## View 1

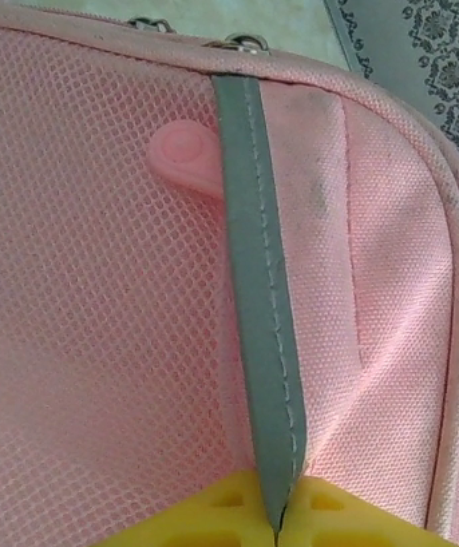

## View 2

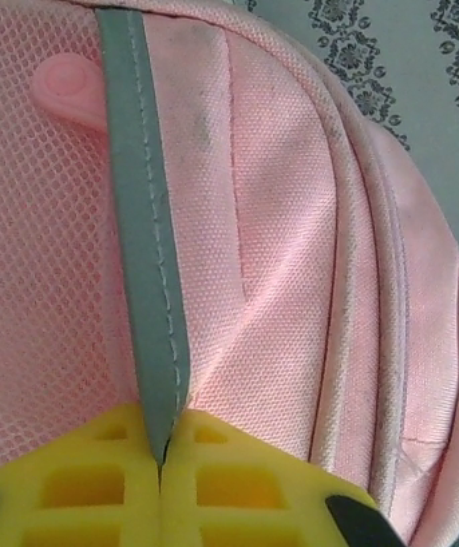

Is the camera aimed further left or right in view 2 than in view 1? right
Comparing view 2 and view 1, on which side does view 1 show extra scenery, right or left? left
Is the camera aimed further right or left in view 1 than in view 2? left
